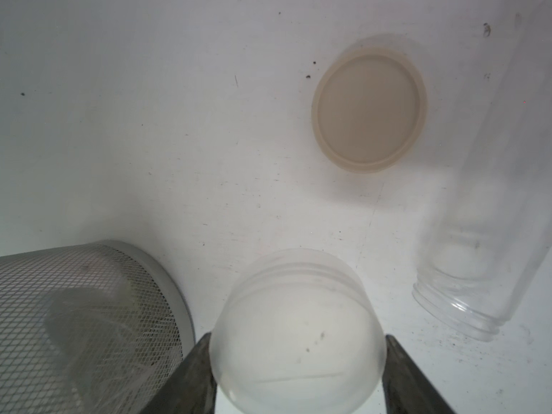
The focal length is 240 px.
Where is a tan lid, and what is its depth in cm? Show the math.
Position in the image: (370, 96)
Edges: (329, 67), (406, 149)
Size in pixels = √((406 - 329)² + (149 - 67)²) = 112 px
Physical size ≈ 8.2 cm
Depth = focal length · physical size / size in pixels = 240 · 8.2 / 112 = 17.6 cm
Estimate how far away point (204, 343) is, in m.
0.087
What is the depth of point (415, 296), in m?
0.192
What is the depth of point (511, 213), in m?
0.172
